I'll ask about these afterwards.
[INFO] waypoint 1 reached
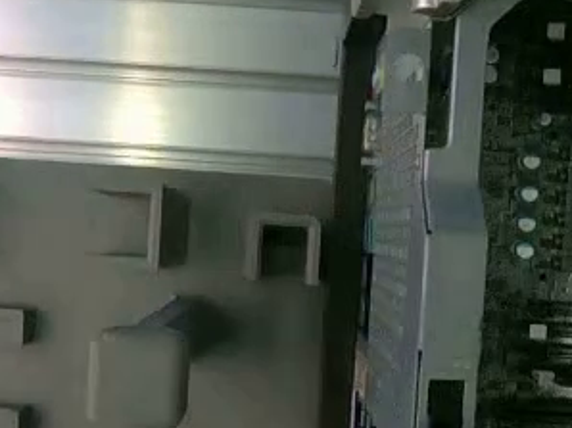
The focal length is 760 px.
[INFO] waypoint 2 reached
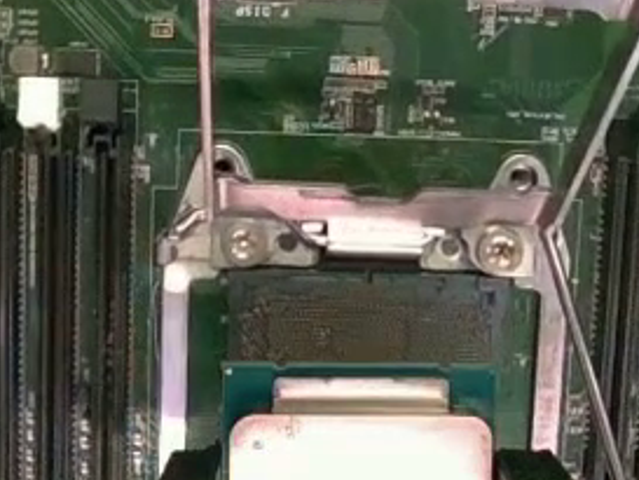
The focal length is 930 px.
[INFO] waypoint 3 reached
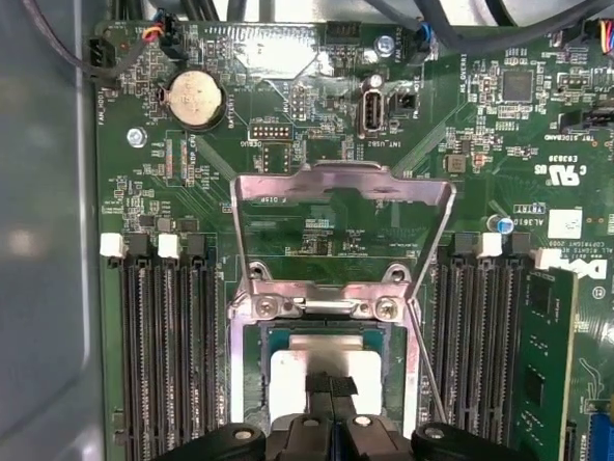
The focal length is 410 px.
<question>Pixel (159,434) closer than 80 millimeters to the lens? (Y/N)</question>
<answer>N</answer>
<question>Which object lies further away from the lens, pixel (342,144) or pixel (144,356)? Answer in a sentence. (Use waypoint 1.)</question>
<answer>In terms of distance to the camera, between pixel (342,144) and pixel (144,356) the larger belongs to pixel (342,144).</answer>
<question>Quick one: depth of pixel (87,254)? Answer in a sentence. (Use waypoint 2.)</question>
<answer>Pixel (87,254) is at a depth of 173 millimeters.</answer>
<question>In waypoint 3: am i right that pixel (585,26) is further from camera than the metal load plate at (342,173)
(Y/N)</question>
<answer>Y</answer>
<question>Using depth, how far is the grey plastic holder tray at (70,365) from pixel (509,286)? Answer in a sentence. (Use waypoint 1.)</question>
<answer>The 3D distance between the grey plastic holder tray at (70,365) and pixel (509,286) comes to 213 millimeters.</answer>
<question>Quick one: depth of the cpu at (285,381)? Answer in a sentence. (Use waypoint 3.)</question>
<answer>The distance from the camera to the cpu at (285,381) is 160 millimeters.</answer>
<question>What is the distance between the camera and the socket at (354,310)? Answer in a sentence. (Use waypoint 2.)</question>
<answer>The range from the camera to the socket at (354,310) is 173 millimeters.</answer>
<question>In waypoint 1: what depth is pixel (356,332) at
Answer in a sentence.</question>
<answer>Seen from the camera, pixel (356,332) lies at a depth of 357 millimeters.</answer>
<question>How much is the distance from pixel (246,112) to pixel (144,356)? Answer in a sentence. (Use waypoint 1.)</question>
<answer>A string stretched from pixel (246,112) to pixel (144,356) would measure 176 millimeters.</answer>
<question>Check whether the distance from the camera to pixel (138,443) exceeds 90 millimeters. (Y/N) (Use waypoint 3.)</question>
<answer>Y</answer>
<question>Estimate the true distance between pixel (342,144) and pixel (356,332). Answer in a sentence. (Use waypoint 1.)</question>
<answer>The distance from pixel (342,144) to pixel (356,332) is 89 millimeters.</answer>
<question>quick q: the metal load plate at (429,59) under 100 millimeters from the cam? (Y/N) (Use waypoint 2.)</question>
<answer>N</answer>
